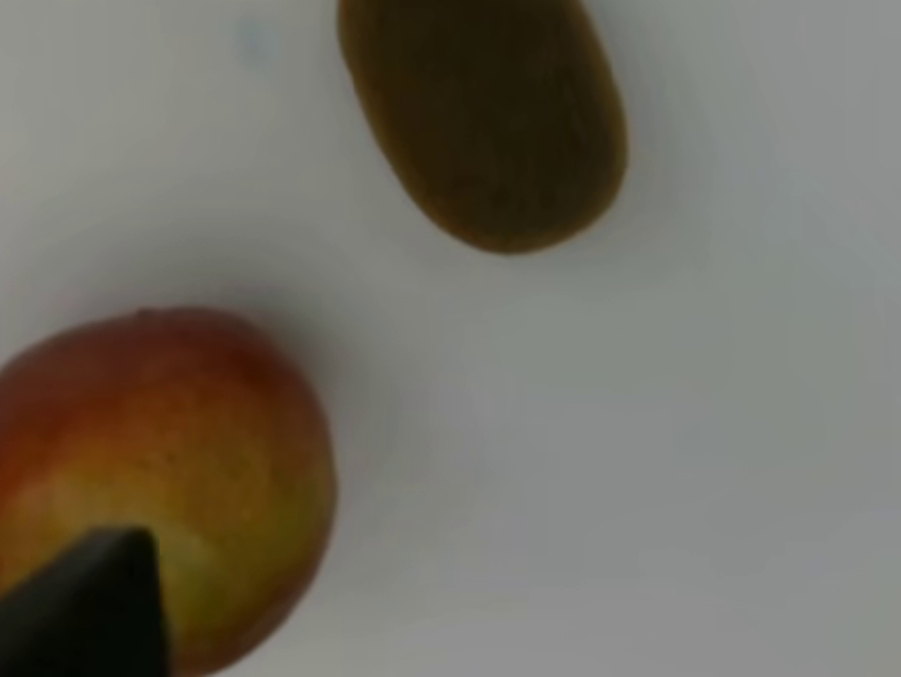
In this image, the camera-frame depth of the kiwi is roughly 26 centimeters.
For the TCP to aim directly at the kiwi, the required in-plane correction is 2 centimeters to the left and 1 centimeter up.
